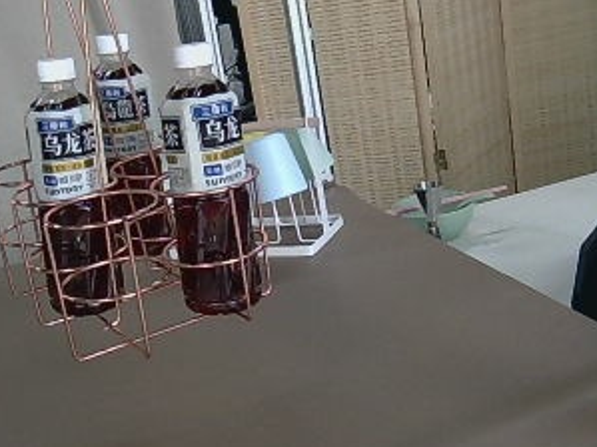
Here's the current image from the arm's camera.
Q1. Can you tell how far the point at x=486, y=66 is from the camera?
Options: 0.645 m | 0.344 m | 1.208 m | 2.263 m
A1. 2.263 m

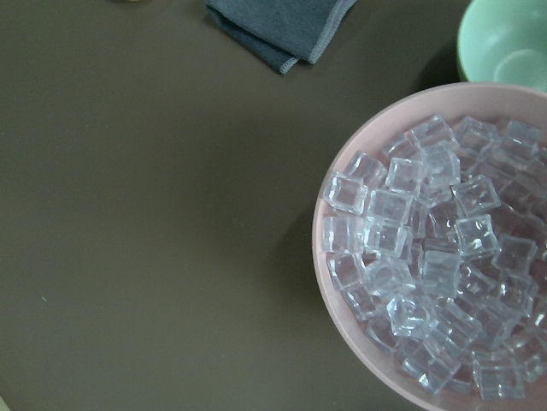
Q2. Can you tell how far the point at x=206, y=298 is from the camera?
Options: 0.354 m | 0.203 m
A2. 0.354 m

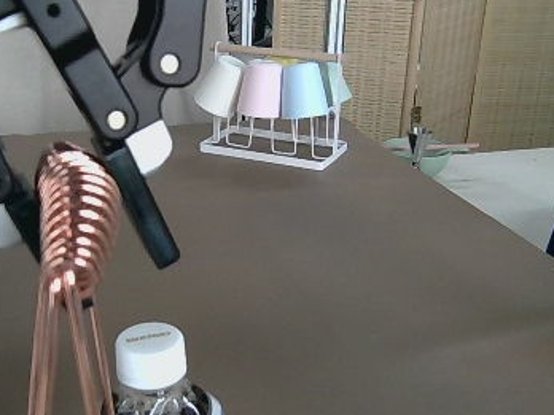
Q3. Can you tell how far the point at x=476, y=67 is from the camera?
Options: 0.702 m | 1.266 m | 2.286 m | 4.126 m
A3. 2.286 m

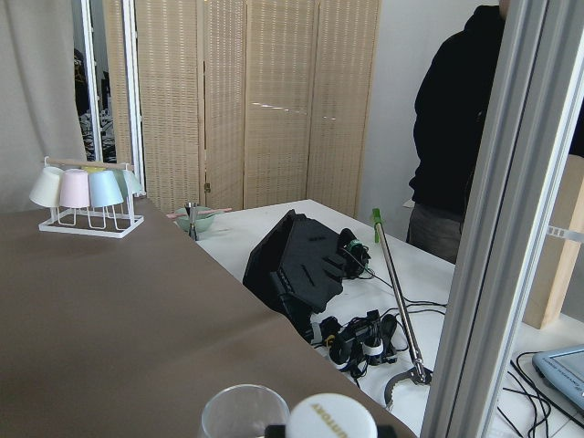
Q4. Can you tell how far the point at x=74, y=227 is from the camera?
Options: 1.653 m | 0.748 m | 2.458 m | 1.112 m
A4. 1.112 m

